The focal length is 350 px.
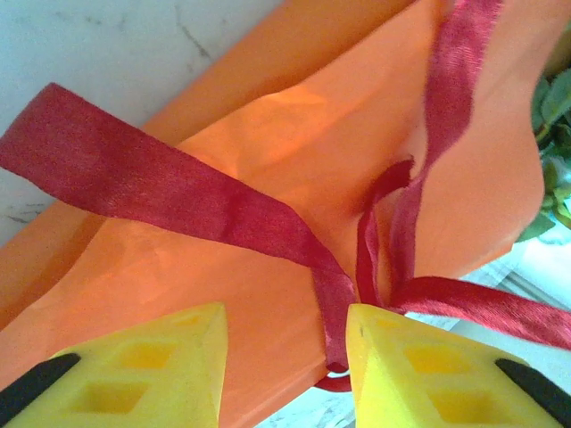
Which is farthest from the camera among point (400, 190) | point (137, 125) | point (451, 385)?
point (400, 190)

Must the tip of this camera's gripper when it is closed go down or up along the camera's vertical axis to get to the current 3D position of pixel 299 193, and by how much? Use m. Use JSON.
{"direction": "up", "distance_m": 0.037}

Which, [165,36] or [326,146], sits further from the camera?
[326,146]

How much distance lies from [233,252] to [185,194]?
0.040 m

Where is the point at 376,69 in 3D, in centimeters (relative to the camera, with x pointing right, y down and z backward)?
(2.8, -4.3, -10.4)

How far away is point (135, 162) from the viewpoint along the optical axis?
8.5 centimetres

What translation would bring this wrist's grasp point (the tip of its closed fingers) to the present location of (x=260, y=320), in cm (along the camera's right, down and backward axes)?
(-1.1, 1.9, -6.1)

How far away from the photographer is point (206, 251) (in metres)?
0.119

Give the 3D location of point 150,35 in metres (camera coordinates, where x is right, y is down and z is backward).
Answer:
(-0.037, -0.049, -0.095)

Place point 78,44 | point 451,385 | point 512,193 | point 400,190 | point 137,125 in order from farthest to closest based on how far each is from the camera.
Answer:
point 512,193
point 400,190
point 137,125
point 78,44
point 451,385

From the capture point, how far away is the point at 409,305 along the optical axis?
0.583ft

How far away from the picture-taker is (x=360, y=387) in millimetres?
80

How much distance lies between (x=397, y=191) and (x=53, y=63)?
13.7cm

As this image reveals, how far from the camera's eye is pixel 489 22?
0.368 ft

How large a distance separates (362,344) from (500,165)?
0.613 ft

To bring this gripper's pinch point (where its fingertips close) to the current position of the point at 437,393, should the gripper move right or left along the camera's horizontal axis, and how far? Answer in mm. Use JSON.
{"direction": "right", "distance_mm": 25}

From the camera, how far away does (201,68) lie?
0.108 meters

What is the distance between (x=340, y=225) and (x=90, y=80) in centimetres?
10.6

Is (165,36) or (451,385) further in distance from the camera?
(165,36)

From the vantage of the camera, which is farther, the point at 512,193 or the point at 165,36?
the point at 512,193

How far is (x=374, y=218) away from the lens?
158 millimetres

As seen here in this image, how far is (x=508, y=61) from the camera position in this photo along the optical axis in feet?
0.542

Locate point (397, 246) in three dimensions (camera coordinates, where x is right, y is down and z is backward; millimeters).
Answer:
(59, 18, -181)

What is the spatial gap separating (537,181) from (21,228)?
289mm

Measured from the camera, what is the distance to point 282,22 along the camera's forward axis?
0.101 metres

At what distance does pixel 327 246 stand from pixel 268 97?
0.277 ft

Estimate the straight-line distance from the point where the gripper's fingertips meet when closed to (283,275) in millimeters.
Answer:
57
